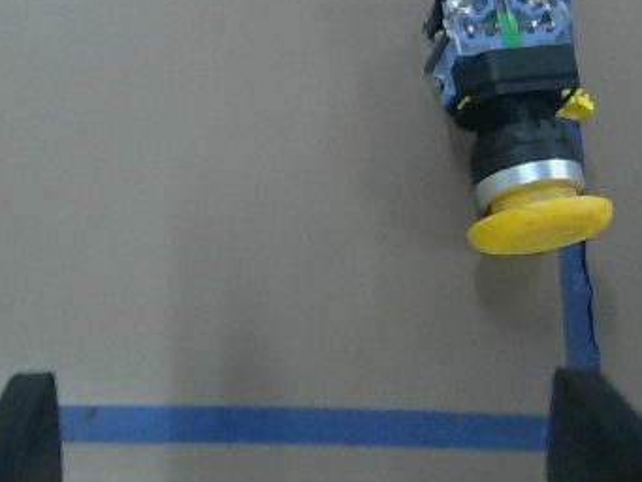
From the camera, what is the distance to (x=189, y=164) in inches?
10.39

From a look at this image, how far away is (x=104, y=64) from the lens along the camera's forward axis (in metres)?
0.27

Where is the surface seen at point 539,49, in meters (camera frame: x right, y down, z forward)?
(0.062, -0.054, 0.254)

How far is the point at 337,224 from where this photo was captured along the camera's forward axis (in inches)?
10.49

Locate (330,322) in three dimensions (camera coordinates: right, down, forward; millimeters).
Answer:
(2, 24, 259)

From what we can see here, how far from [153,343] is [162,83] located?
3.16 inches

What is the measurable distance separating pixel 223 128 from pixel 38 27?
2.63 inches

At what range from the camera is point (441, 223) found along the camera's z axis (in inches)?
10.69

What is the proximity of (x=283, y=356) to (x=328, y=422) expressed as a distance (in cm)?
2.2

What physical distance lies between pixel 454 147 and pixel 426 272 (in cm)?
4.1

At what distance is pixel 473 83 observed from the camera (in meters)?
0.25

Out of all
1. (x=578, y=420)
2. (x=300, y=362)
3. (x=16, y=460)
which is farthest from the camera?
(x=300, y=362)

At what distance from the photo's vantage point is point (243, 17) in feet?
0.91

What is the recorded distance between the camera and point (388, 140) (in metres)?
0.28

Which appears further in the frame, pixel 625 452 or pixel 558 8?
pixel 558 8

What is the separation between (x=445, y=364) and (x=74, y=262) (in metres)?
0.11

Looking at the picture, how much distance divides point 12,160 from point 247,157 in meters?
0.07

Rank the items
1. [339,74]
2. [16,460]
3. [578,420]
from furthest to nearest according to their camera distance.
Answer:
[339,74] → [578,420] → [16,460]

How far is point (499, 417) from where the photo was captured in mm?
259

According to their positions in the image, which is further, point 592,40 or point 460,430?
point 592,40

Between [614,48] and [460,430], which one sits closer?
[460,430]

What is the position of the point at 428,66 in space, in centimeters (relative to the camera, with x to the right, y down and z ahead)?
(3.3, -5.4, 27.4)

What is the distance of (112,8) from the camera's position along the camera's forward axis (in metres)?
0.27
